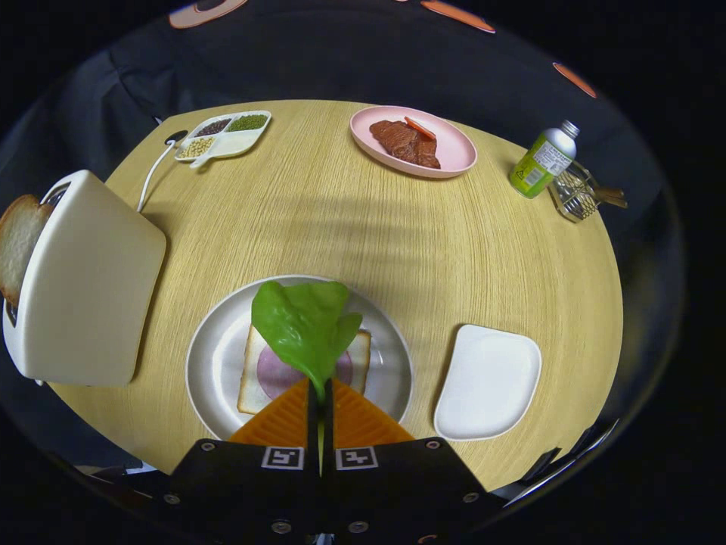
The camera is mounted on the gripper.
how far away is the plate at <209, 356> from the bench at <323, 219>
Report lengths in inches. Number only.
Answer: 8.3
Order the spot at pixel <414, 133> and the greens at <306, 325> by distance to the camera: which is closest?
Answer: greens at <306, 325>
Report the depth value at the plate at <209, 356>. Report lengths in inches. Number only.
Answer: 7.4
